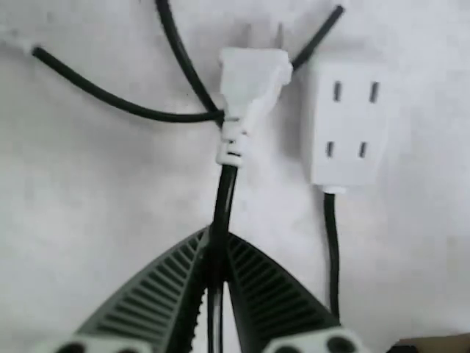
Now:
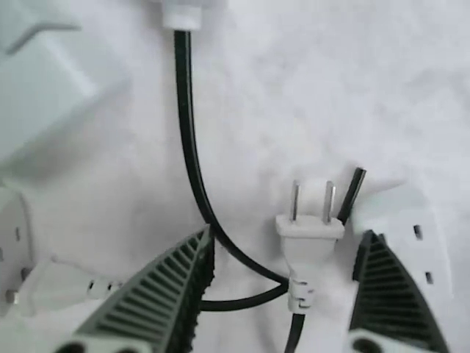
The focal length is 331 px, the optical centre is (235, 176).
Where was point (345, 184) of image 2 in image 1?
[315, 25]
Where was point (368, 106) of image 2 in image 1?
out of view
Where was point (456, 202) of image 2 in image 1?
[405, 89]
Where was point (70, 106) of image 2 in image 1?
out of view
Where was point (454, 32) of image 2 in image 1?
out of view
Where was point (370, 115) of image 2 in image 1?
out of view
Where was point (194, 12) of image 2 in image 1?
out of view
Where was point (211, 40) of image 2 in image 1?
out of view
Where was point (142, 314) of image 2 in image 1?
on the gripper
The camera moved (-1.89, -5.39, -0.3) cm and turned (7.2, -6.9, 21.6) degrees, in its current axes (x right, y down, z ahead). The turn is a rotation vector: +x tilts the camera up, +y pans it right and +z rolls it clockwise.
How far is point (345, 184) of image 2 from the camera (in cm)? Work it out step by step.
Same point in image 1: (315, 25)
Lens distortion: small
Without the rotation = (315, 25) rotated by (-7.2, 6.9, -21.6) degrees = (299, 44)
Shift in y = 44 - 184 = -140 px
Pixels from centre = 44 - 176 = -132 px
Depth = (focal length * move down - pixels from centre * move ahead) / shift = (331 * (-5.39) - (-132) * (-0.3)) / (-140) = (-1784.09 - 39.6) / (-140) = -1823.69 / (-140) = 13.0 cm
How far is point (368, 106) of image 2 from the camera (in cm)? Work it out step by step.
Same point in image 1: out of view, so can't triangulate
Depth by eye ≈ 11.6 cm
